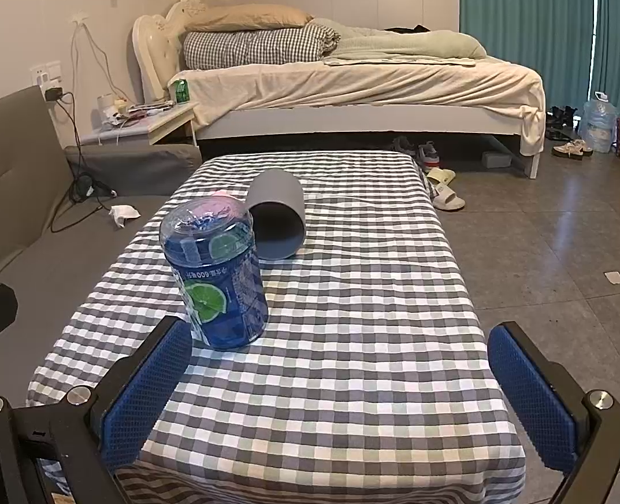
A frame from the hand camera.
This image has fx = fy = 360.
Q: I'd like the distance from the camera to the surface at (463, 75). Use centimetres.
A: 143.5 centimeters
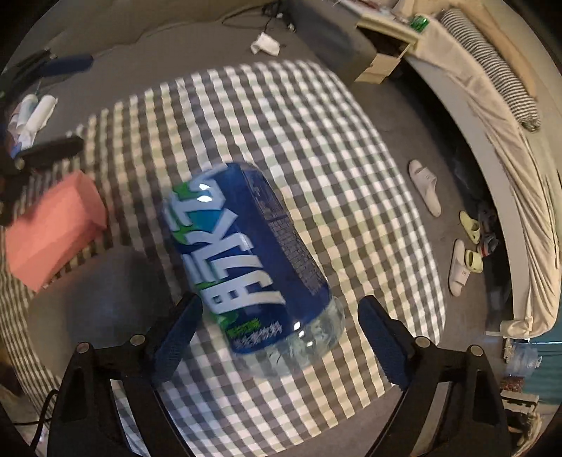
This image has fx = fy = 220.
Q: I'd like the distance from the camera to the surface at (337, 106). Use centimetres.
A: 20.5 centimeters
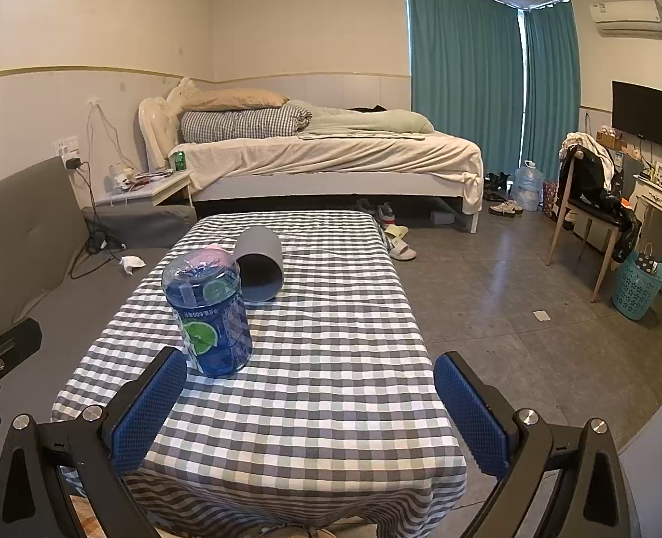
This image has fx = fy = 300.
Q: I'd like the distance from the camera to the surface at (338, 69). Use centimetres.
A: 258.3 centimeters
